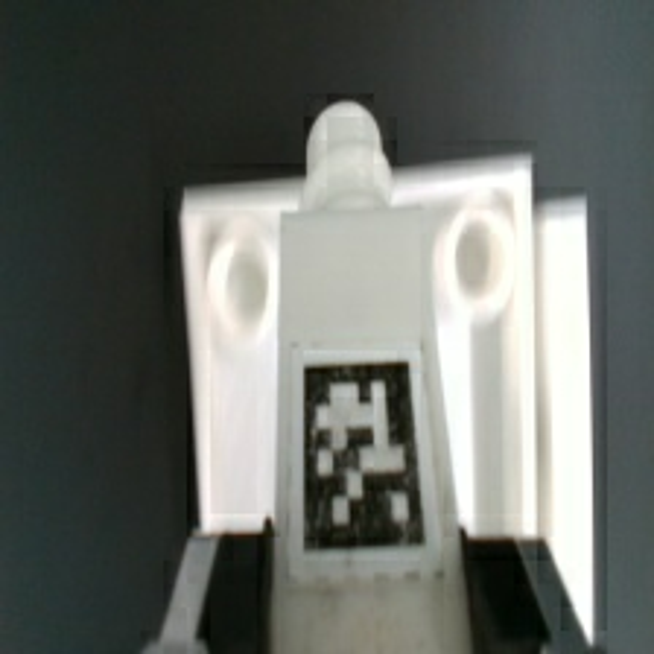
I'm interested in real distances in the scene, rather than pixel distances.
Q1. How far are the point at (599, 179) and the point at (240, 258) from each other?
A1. 200 millimeters

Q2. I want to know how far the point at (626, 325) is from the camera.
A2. 266 millimeters

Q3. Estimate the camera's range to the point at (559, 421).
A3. 261 millimeters

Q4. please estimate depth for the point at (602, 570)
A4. 277 millimeters

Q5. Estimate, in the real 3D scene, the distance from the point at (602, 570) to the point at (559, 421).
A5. 65 millimeters

